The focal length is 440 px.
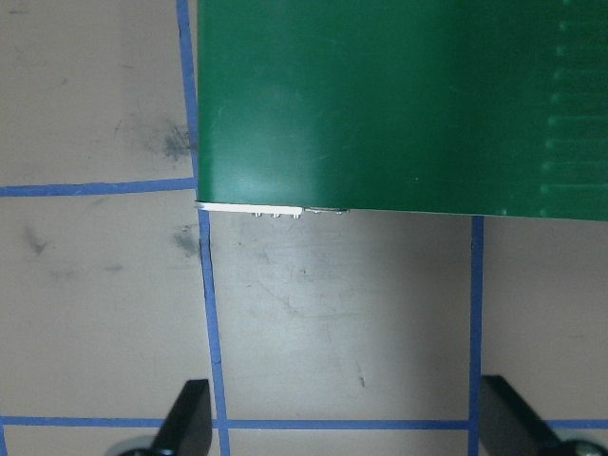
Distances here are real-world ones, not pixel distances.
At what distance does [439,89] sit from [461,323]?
211 mm

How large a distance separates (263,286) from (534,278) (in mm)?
240

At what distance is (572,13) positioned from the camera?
0.287 meters

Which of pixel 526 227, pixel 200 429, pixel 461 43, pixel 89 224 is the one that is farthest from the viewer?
pixel 89 224

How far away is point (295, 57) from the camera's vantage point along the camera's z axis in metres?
0.301

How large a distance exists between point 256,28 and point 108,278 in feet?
0.882

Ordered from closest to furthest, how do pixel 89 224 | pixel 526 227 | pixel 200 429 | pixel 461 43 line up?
pixel 200 429 < pixel 461 43 < pixel 526 227 < pixel 89 224

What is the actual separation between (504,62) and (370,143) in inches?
4.04

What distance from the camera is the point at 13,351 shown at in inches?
17.35

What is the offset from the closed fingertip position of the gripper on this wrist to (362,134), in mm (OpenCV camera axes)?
(26, -123, 144)

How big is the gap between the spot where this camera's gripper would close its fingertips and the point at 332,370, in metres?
0.267

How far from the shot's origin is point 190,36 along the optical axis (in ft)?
1.227

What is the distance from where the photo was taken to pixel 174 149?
39.2 centimetres

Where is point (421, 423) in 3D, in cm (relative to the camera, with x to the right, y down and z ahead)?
(10.7, 18.6, 41.6)

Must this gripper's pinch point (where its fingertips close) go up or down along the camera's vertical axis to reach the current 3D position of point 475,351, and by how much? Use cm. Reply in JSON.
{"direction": "down", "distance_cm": 5.4}

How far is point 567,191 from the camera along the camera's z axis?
300 mm

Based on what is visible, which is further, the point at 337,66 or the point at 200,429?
the point at 337,66

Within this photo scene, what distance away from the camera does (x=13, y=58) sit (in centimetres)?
39.0

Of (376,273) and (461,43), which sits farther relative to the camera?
(376,273)

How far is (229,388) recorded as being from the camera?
1.403 feet

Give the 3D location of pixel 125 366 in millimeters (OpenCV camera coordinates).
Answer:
(-180, 137, 433)

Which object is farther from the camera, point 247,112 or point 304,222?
point 304,222

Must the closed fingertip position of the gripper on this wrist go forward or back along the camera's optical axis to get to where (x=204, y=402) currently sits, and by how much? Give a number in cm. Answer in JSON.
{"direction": "back", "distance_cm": 2.2}

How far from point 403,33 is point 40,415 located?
0.496 metres

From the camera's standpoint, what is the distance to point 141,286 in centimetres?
41.7

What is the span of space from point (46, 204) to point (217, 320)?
0.194 meters

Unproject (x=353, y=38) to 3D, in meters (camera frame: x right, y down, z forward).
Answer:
(0.031, -0.128, 0.297)
